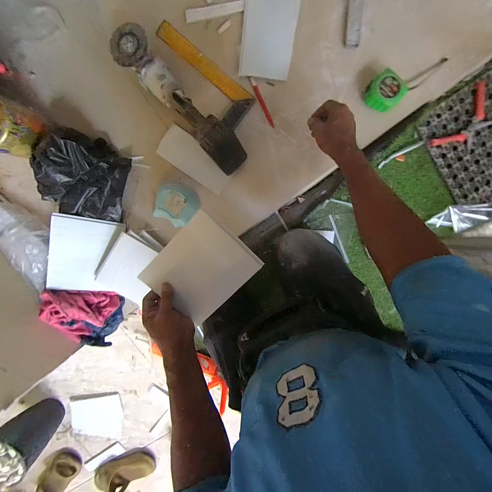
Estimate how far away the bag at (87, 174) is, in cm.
54.4
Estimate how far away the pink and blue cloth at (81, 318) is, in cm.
61.0
